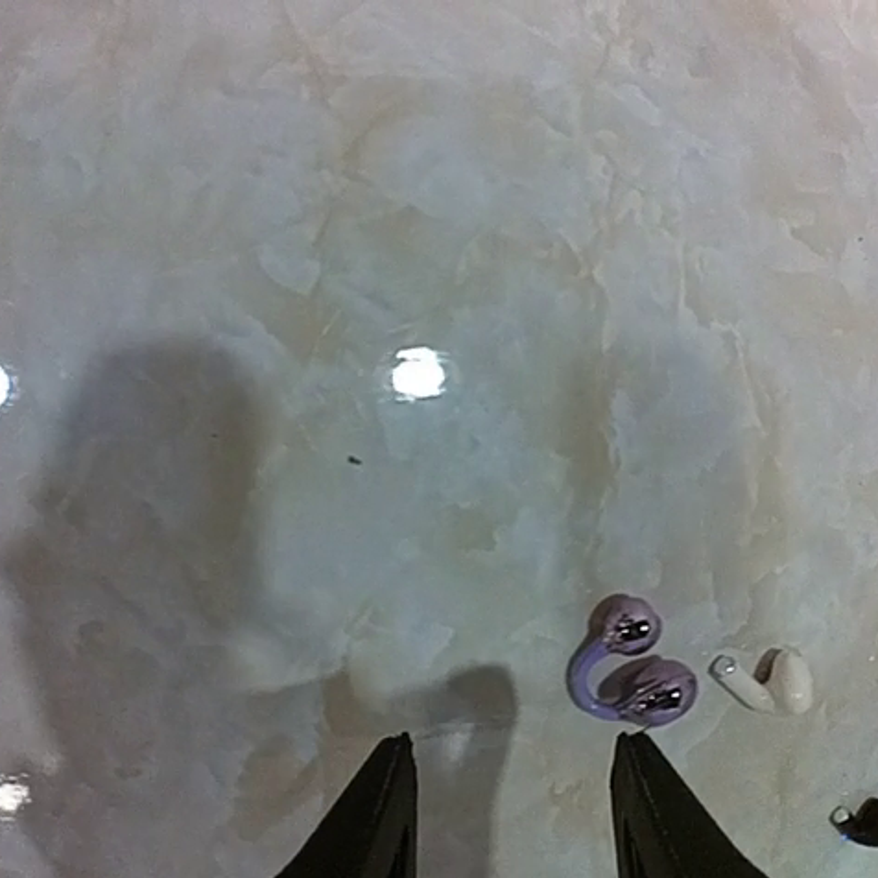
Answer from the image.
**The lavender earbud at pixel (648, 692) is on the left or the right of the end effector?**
right

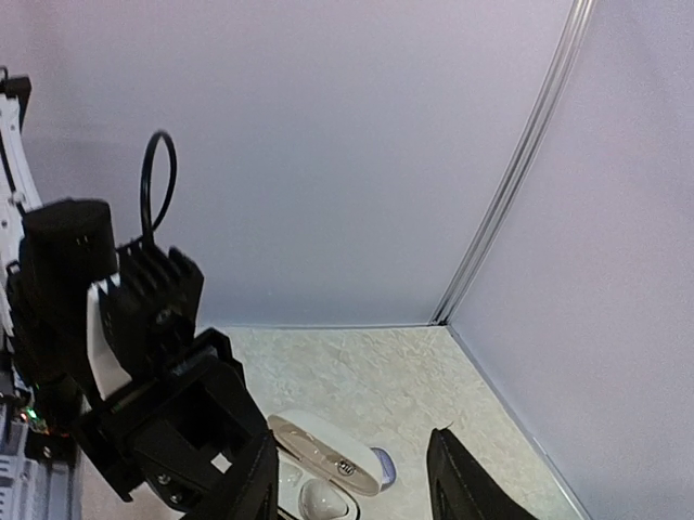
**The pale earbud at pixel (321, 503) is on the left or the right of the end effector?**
left

